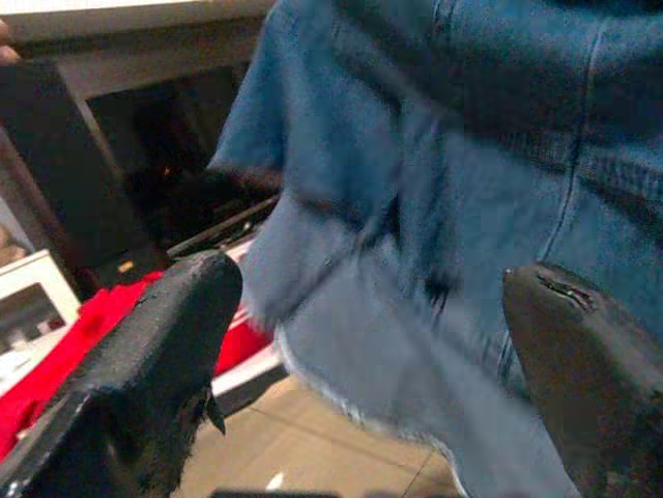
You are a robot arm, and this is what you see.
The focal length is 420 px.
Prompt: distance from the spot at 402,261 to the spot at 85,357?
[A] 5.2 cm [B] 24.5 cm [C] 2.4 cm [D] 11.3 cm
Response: B

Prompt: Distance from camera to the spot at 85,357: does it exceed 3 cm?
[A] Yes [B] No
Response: A

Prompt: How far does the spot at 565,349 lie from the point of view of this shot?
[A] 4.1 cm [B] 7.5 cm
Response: B

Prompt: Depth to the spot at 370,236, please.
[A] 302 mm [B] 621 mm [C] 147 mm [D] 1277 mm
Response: A

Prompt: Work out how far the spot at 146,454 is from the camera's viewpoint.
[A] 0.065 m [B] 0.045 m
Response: A

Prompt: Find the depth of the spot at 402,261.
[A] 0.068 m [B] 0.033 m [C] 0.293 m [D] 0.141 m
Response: C

